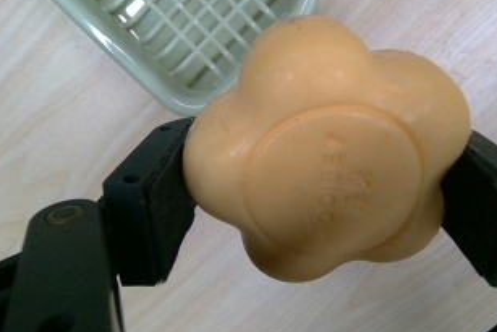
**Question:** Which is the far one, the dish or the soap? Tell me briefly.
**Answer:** My answer is the dish.

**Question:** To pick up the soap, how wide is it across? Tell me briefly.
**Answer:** Maybe 2.5 inches.

